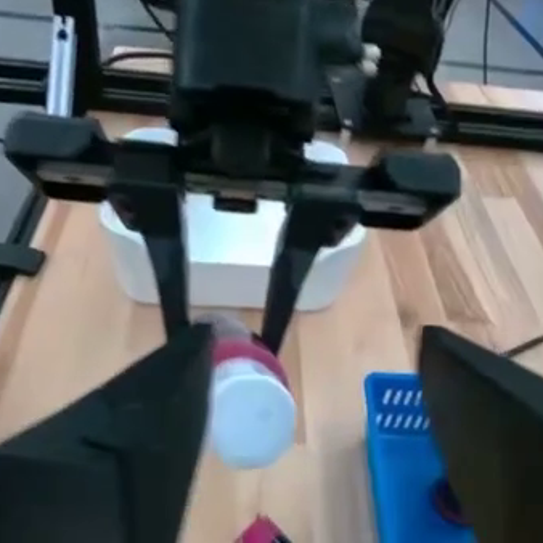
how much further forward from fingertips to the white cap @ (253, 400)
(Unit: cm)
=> approx. 2.3cm
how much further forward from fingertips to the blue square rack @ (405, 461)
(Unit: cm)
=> approx. 18.6cm
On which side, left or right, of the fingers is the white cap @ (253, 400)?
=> left
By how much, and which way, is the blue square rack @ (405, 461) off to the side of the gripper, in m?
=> right by 0.082m
